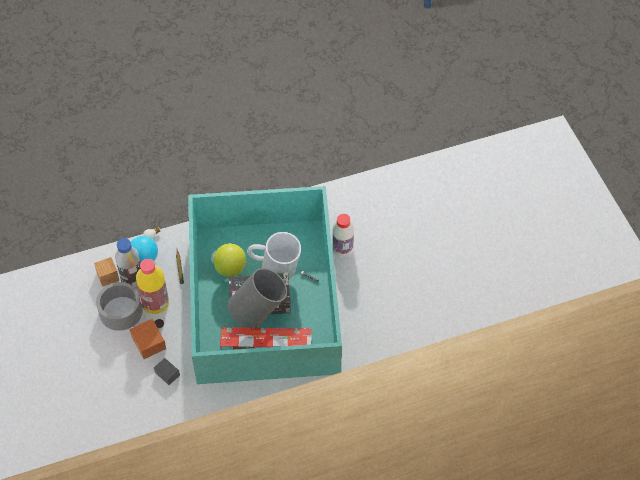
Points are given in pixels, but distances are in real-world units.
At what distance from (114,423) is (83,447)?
0.255ft

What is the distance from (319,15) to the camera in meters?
4.15

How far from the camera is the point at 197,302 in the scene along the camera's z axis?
8.336 ft

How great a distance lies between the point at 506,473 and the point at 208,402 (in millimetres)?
678

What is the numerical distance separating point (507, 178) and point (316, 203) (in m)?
0.46

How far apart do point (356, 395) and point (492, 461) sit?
605mm

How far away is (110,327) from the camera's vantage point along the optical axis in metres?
2.55

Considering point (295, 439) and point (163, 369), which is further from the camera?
point (163, 369)

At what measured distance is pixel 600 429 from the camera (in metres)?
2.59

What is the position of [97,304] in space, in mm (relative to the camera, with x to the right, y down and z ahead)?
(-470, 136, 2530)

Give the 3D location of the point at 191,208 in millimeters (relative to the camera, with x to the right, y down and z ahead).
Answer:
(-277, -68, 2582)

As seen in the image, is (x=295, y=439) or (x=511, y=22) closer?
(x=295, y=439)

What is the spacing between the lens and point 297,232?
2.69 m

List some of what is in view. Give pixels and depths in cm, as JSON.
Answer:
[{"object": "mug", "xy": [279, 253], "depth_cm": 259.8}]

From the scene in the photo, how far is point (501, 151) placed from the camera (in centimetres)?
282.2

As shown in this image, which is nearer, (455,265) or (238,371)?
(238,371)

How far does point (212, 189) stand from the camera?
3.73m

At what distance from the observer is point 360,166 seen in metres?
3.78
